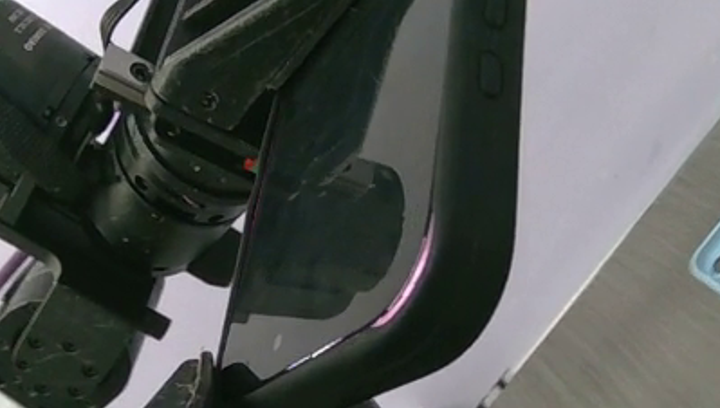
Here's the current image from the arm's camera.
**Question:** How far off is the spot at pixel (419, 91) from whoever took this picture?
**Answer:** ~11.2 cm

**Question:** Calculate the distance from the spot at pixel (423, 217) to the spot at pixel (533, 65).
**Answer:** ~61.8 cm

**Question:** is the spot at pixel (533, 65) behind the spot at pixel (118, 157) depth-wise
(Y/N)
**Answer:** Y

**Question:** Estimate, in the real 3D scene, the distance from the spot at pixel (419, 91) to the spot at pixel (327, 255).
**Answer:** ~2.8 cm

**Question:** When you look at this photo, can you tell me which of the two, the spot at pixel (423, 217) or the spot at pixel (327, 255), is positioned farther away from the camera that took it?
**Answer:** the spot at pixel (327, 255)

**Question:** Give the depth of the spot at pixel (443, 304) relative to the camera.
**Answer:** ~9.3 cm

